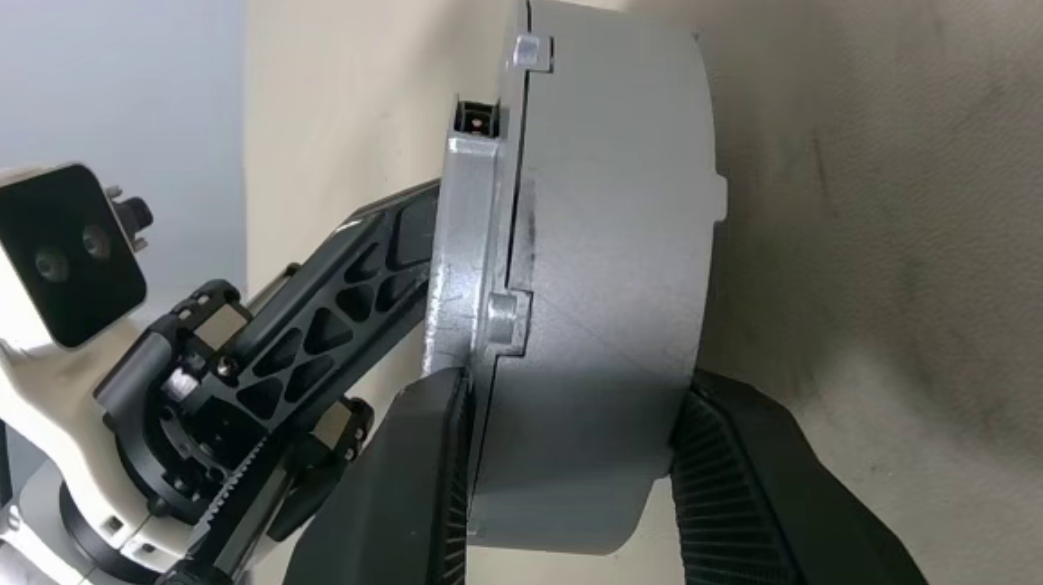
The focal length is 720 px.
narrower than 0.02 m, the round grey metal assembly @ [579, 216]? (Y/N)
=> N
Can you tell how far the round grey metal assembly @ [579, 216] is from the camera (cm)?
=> It's roughly 8.5 cm from the lens.
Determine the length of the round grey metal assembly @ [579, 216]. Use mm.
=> My estimate is 76 mm.
